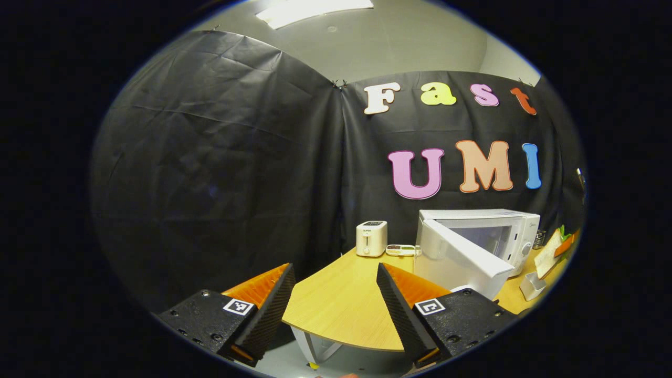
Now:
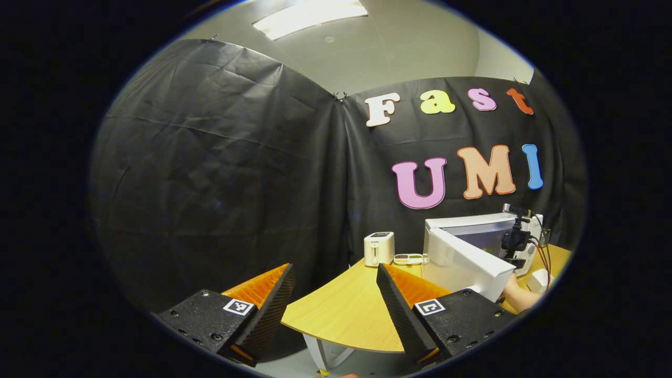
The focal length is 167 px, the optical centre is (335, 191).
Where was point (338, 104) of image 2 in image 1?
[337, 91]
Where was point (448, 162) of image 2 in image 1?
[445, 154]
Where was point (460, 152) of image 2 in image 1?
[458, 144]
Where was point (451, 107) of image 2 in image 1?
[452, 100]
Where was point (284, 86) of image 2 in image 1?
[281, 72]
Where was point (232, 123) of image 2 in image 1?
[226, 107]
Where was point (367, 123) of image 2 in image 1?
[365, 110]
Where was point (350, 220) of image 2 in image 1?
[343, 206]
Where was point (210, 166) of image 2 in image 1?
[202, 150]
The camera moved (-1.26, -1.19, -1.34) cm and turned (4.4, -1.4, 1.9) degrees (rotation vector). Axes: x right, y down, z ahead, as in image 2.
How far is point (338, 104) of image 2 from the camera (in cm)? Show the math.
Same point in image 1: (337, 91)
Lens distortion: too large to triangulate
Depth ≈ 118.7 cm
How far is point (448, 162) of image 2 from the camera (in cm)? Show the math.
Same point in image 1: (445, 154)
Lens distortion: too large to triangulate
Depth ≈ 73.6 cm
